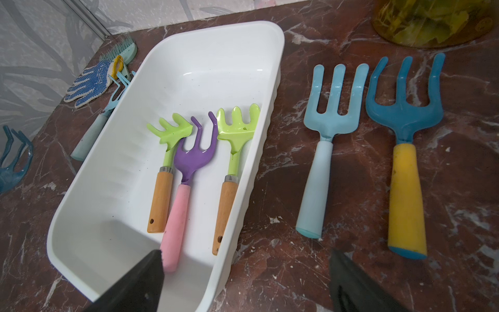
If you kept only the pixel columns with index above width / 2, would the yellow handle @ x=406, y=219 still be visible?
Yes
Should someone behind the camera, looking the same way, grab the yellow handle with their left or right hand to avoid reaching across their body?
Right
